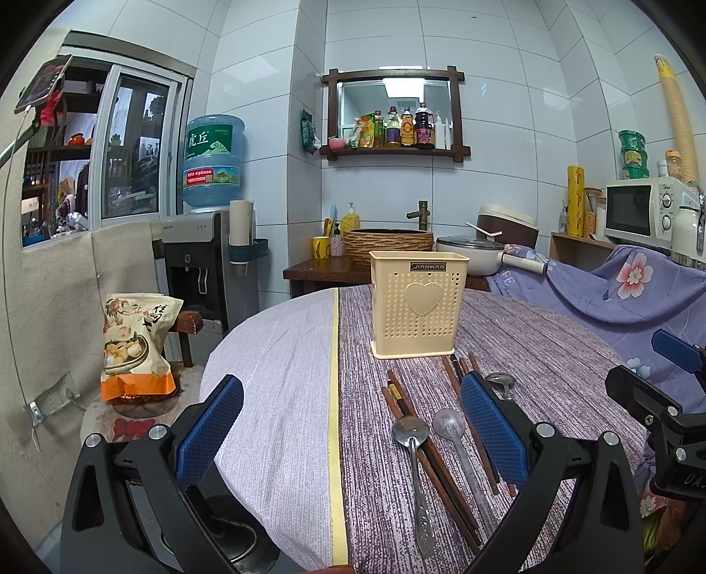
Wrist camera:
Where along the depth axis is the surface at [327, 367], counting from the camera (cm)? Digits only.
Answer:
38.2
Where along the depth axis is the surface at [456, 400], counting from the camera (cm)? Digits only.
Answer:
30.0
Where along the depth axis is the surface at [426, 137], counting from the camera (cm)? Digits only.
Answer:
108.6
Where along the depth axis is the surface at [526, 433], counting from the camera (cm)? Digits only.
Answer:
6.3
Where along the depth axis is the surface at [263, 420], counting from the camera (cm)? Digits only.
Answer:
26.8
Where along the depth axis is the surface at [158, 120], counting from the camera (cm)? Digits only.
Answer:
79.8
